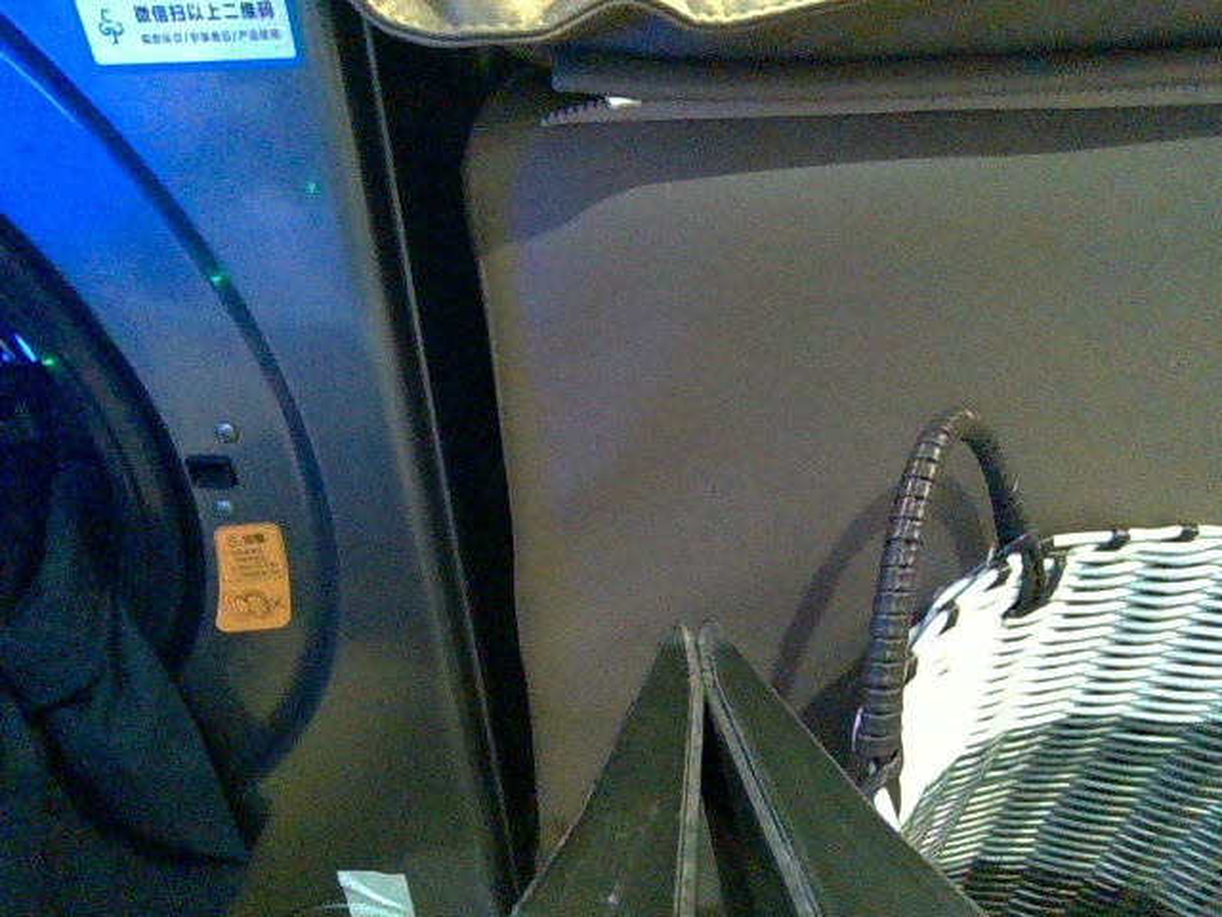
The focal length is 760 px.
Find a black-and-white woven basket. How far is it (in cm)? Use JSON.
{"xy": [1037, 740], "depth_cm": 40.5}
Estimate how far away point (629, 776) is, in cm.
7.0
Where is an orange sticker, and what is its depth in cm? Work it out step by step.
Position in the image: (252, 558)
Endpoints: (221, 578), (290, 576)
Size in pixels = √((290 - 221)² + (578 - 576)²) = 69 px
Real size ≈ 3.4 cm
Depth = focal length · real size / size in pixels = 760 · 3.4 / 69 = 37.4 cm
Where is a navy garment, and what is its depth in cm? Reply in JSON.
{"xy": [117, 812], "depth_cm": 41.7}
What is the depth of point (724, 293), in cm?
29.0
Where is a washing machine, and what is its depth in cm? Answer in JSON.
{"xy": [205, 285], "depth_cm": 27.9}
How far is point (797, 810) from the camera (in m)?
0.066
